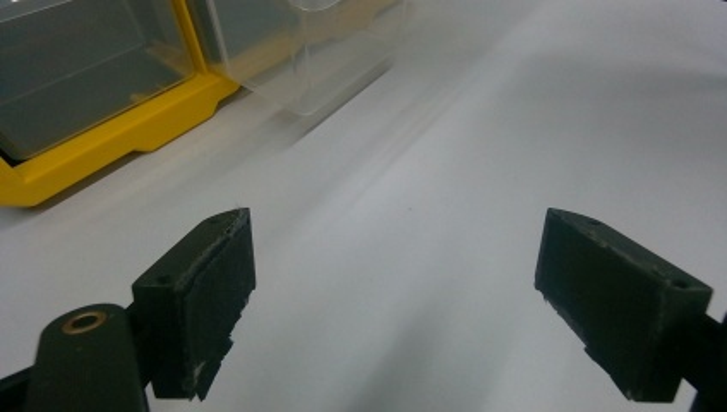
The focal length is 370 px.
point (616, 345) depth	75 mm
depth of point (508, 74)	312 mm
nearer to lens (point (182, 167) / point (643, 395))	point (643, 395)
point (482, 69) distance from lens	317 mm
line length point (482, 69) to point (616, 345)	287 mm
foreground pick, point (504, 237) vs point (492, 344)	point (492, 344)
